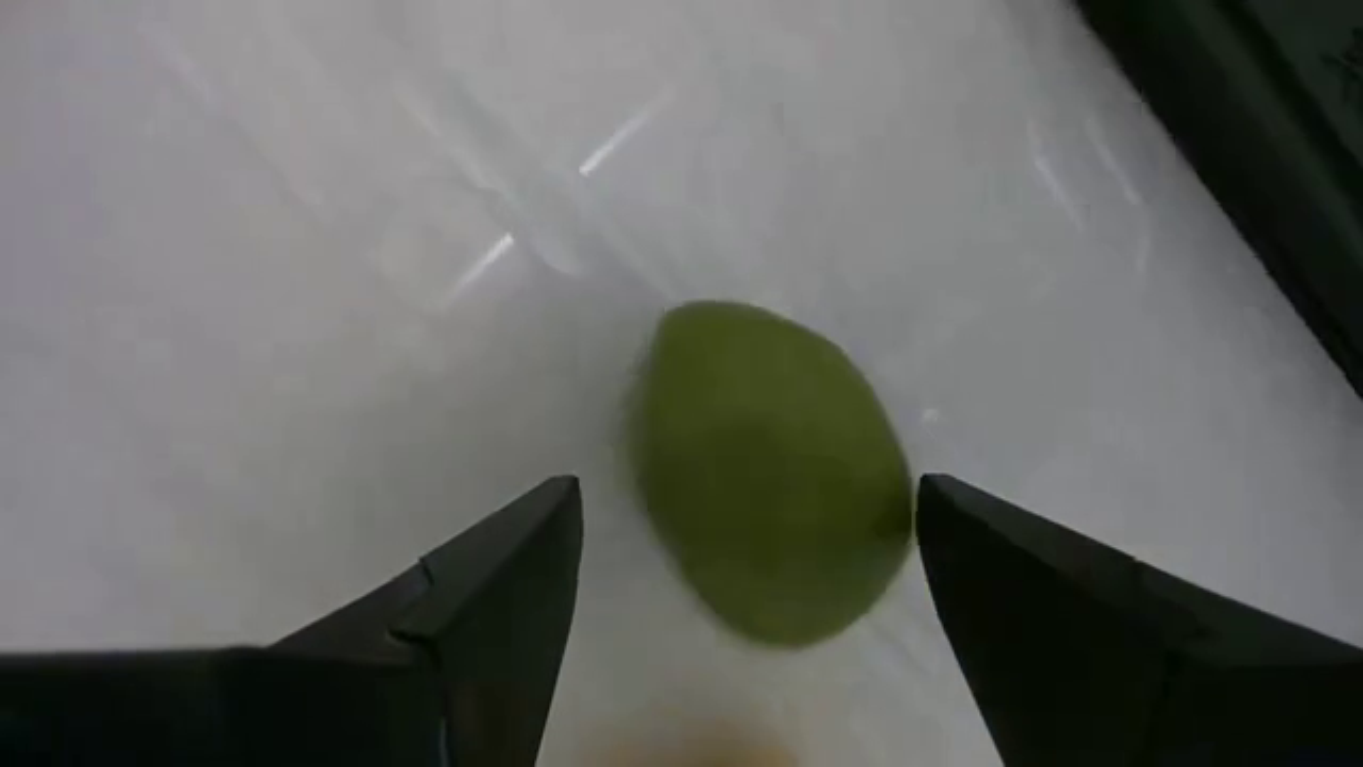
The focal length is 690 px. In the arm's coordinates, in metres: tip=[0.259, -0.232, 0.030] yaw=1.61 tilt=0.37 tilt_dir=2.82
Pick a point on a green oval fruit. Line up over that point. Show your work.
Green oval fruit: at (772, 469)
Going straight down, the gripper lands at: (748, 501)
Offset right in the picture ≈ 0.004 m
Offset up in the picture ≈ 0.006 m
Picture right, in the arm's axes = (cos(yaw), sin(yaw)) = (cos(1.61), sin(1.61)) = (-0.039, 0.999)
Picture up, in the arm's axes = (-sin(yaw), cos(yaw)) = (-0.999, -0.039)
Move = offset right × picture right + offset up × picture up = 0.004 × (-0.039, 0.999) + 0.006 × (-0.999, -0.039) = (-0.006, 0.004) m
Target = tip + move = (0.259, -0.232) + (-0.006, 0.004) = (0.253, -0.228) m
Length of the move = √((-0.006)² + 0.004²) = 0.007 m
Lined up already (within 0.02 m)? 0.007 < 0.02, so yes
